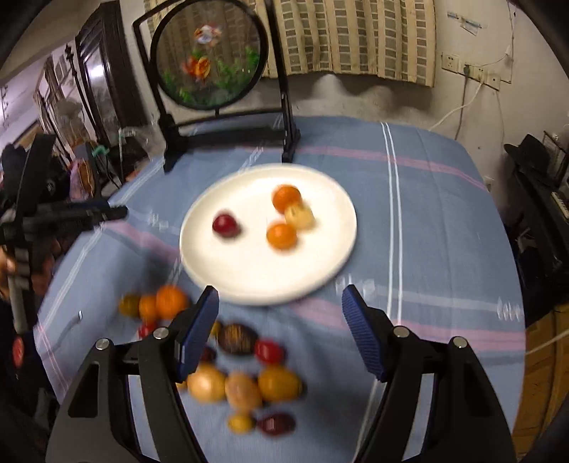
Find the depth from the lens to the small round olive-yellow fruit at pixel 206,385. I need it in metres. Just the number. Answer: 0.170
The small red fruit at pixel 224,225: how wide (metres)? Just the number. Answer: 0.039
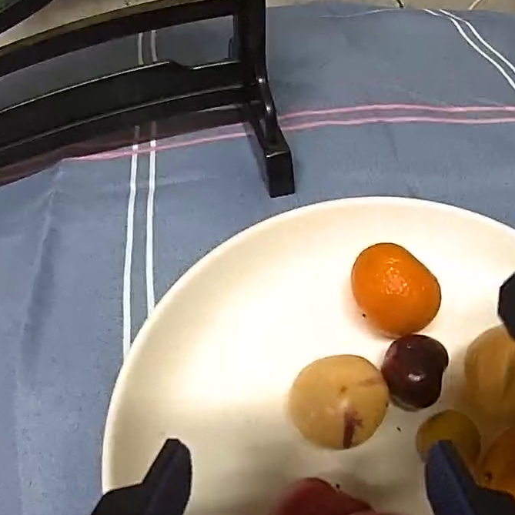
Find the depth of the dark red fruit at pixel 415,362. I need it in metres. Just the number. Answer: 0.196
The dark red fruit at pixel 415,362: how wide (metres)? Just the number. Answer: 0.027
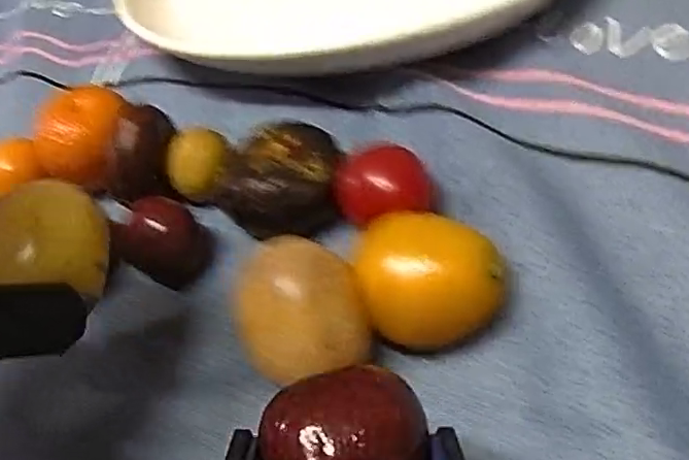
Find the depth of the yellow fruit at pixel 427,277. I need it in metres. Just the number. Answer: 0.160
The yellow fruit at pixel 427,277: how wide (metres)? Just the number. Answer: 0.039
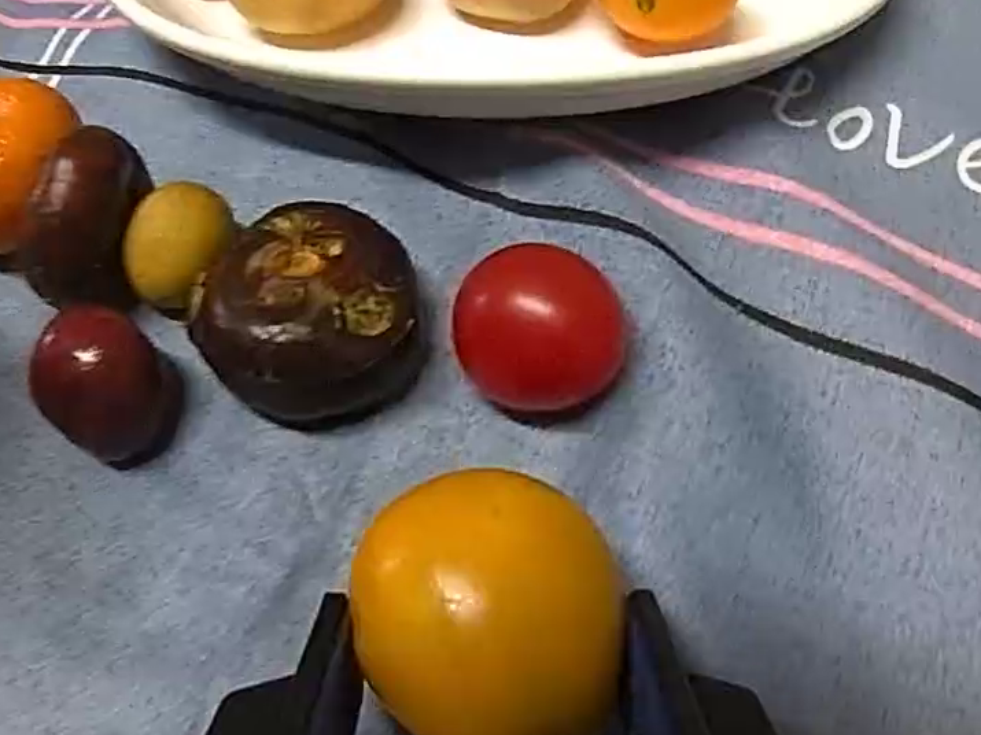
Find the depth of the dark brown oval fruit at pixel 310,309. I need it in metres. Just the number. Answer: 0.148
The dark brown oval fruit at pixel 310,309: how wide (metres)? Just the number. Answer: 0.044
